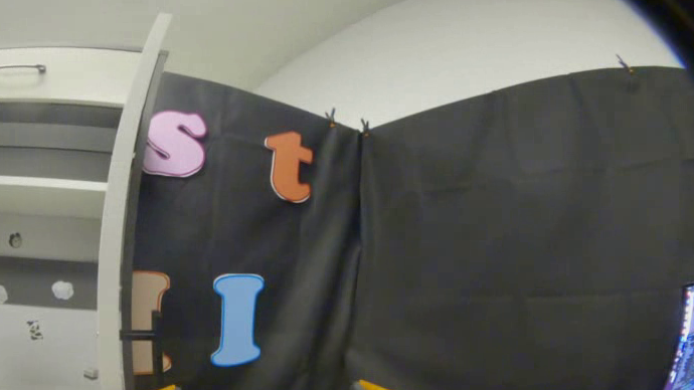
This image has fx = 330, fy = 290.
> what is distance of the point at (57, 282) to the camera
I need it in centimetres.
48.0 cm
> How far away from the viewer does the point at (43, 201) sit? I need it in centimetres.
38.7 cm
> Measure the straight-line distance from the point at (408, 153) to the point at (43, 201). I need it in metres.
1.099 m
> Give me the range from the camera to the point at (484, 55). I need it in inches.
42.9 in
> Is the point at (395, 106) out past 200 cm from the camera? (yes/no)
no
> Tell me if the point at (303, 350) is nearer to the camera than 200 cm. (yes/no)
yes
